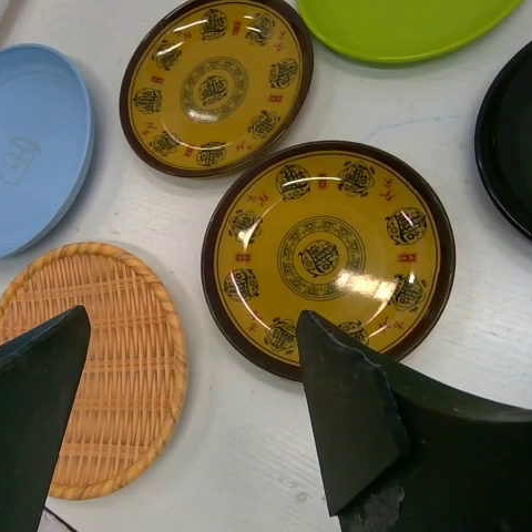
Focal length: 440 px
Relative to the gripper, is the brown-and-gold plate at (331, 229) on the left?
A) Yes
B) No
B

Relative to the gripper, is the black plate at (521, 119) on the left?
A) Yes
B) No
B

Relative to the gripper, is the glossy lime green round plate at (368, 30) on the left?
A) Yes
B) No
B

Along the approach direction, how far must the gripper still advance to reach the black plate at (521, 119)?
A) 14.1 cm
B) 30.2 cm
A

How far forward until the jaws are level with the glossy lime green round plate at (368, 30)?
A) 22.9 cm
B) 57.7 cm
C) 36.3 cm
A

What's the remaining forward stroke to the brown-and-gold plate at (331, 229)?
A) 5.5 cm
B) 11.5 cm
C) 2.7 cm
B

